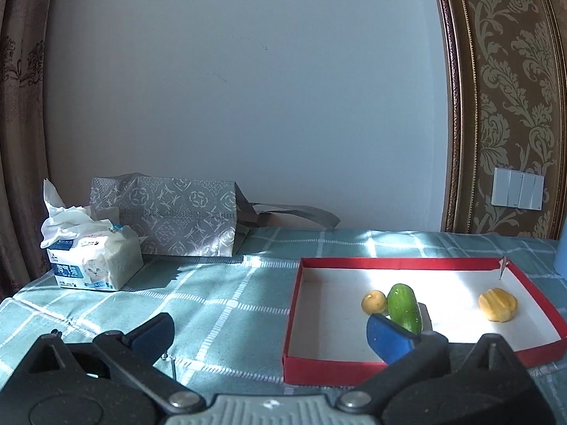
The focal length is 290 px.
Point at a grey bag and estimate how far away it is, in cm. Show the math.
Pixel: (180, 217)
Opposite edges: (210, 256), (217, 181)
Size in pixels = sqrt((217 - 210)^2 + (256 - 181)^2) = 75 px
Actual size ≈ 11.4 cm
Distance = focal length * actual size / size in pixels = 290 * 11.4 / 75 = 44.1 cm
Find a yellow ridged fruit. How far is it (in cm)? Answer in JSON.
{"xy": [499, 305], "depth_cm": 25.8}
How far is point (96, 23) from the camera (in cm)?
62.6
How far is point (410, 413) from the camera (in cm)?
5.0
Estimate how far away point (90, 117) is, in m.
0.752
